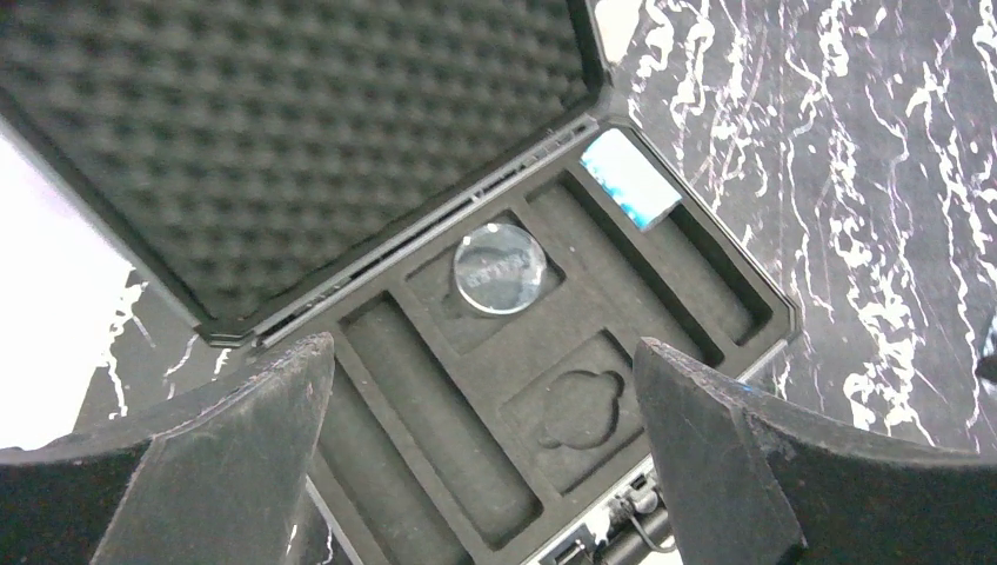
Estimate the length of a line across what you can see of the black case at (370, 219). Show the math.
Actual span: about 32.9 cm
Endpoints: (217, 345), (594, 35)
Apparent span = sqrt((594 - 217)^2 + (345 - 35)^2) = 488 px
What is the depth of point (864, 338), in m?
0.40
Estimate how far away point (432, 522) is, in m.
0.32
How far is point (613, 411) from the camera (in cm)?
34.5
